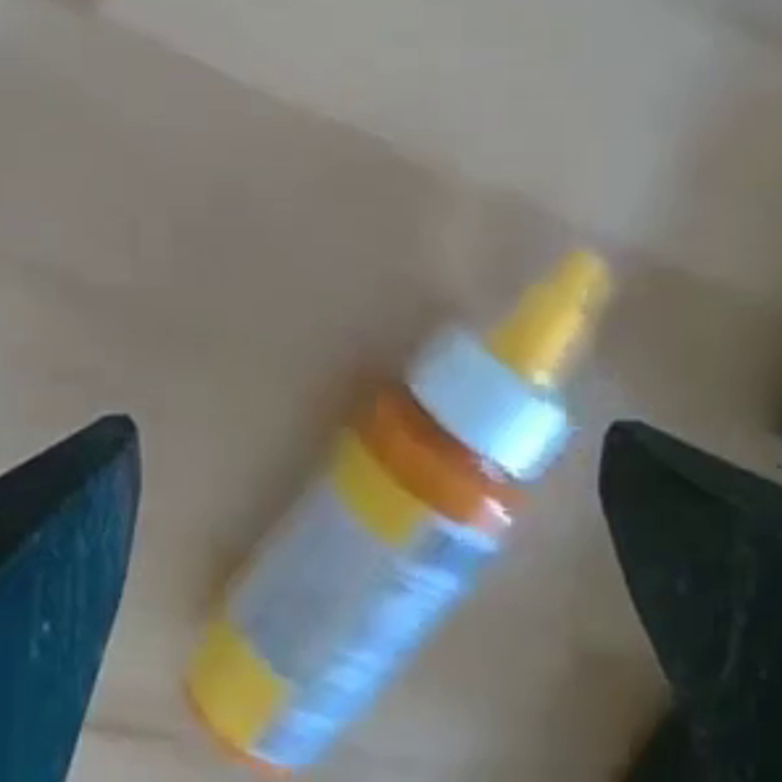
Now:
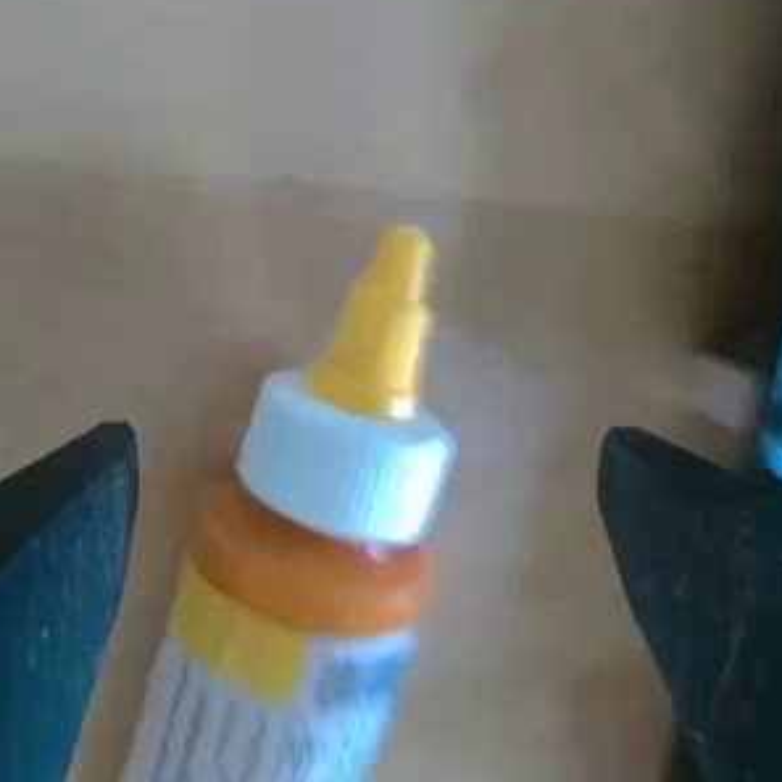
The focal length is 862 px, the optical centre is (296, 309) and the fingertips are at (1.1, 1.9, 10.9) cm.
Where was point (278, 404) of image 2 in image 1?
[455, 343]
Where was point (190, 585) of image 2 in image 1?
[352, 449]
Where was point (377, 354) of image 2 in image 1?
[538, 337]
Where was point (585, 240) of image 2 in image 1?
[718, 314]
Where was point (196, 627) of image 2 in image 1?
[348, 478]
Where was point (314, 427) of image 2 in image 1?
[476, 368]
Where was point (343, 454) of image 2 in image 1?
[490, 394]
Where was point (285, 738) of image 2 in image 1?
[388, 571]
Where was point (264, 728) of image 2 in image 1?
[370, 560]
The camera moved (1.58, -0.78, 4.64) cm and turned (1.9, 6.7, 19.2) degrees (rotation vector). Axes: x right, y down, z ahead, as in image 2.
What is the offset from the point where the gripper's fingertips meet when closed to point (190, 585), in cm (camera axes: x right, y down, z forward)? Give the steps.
In image 1: (352, 449)
Lens distortion: small
With the camera's turn undone = (352, 449) rotated by (-1.9, -6.7, -19.2) degrees = (301, 468)
Parallax in y = 468 - 585 = -117 px
Pixels from centre = 468 - 309 = 159 px
Depth = (focal length * move down - pixels from centre * move ahead) / parallax = (862 * (-0.78) - 159 * 4.64) / (-117) = (-672.36 - 737.76) / (-117) = -1410.12 / (-117) = 12.1 cm
Right of the camera = (x - centre x) * depth / focal length = (190 - 296) * 12.1 / 862 = -1.5 cm
Down from the camera = (y - centre y) * depth / focal length = (585 - 309) * 12.1 / 862 = 3.9 cm
Offset = (right, down, depth) - fingertips = (-1.5, 3.9, 12.1) - (1.1, 1.9, 10.9) = (-2.6, 2.0, 1.2) cm
Would closing now pinch that exact spot? no
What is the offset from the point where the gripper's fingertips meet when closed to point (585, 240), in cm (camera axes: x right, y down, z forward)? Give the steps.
In image 1: (718, 314)
Lens distortion: small, but the parallax is too slight for a reliable depth
Depth ≈ 14.5 cm
Right of the camera = (x - centre x) * depth / focal length = (585 - 296) * 14.5 / 862 = 4.9 cm
Down from the camera = (y - centre y) * depth / focal length = (240 - 309) * 14.5 / 862 = -1.2 cm
Offset = (right, down, depth) - fingertips = (4.9, -1.2, 14.5) - (1.1, 1.9, 10.9) = (3.8, -3.1, 3.6) cm
Would closing now pinch that exact spot? no
